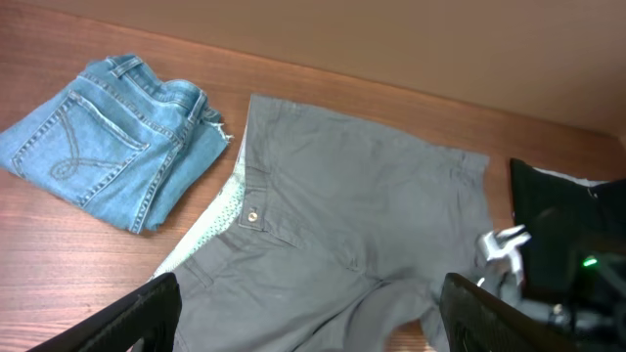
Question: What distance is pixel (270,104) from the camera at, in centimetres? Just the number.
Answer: 60.2

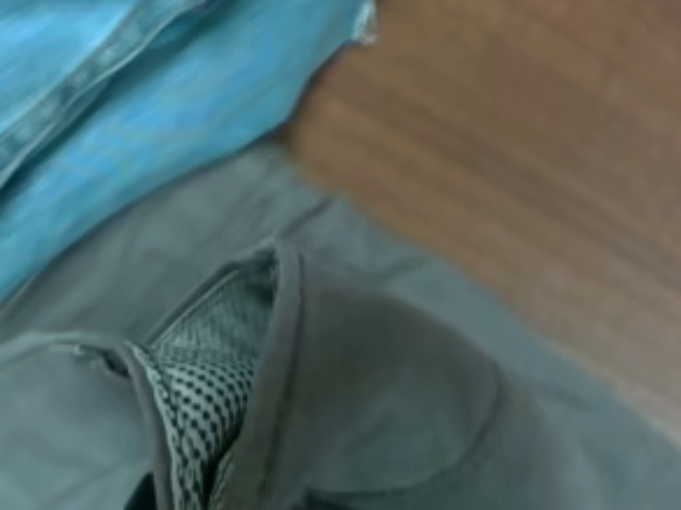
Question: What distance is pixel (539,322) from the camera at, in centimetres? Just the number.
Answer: 32.1

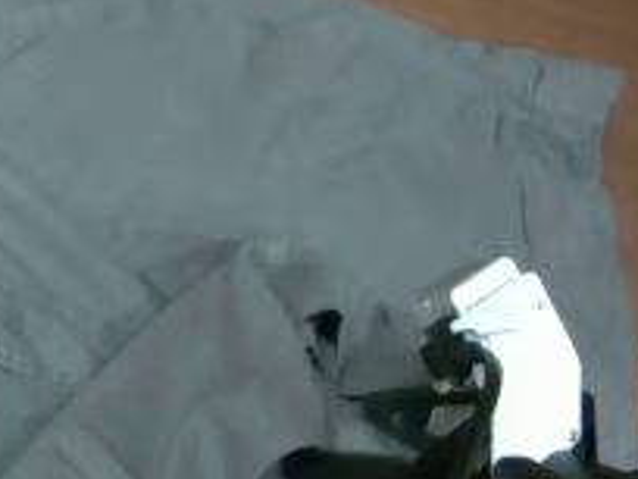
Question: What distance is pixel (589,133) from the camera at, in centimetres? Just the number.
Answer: 74.6

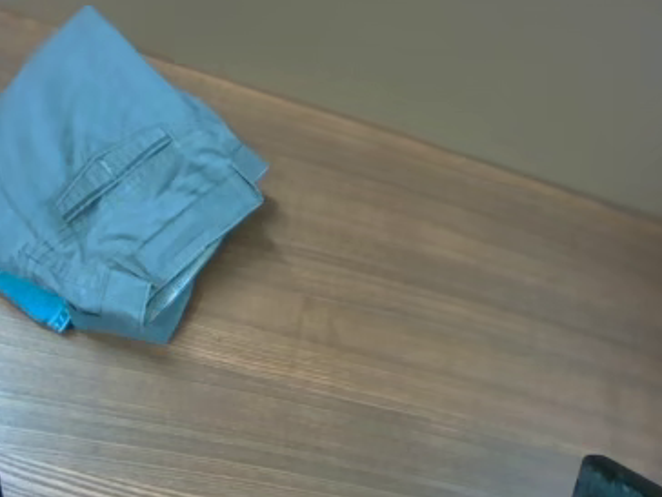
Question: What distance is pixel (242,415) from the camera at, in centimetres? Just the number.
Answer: 53.2

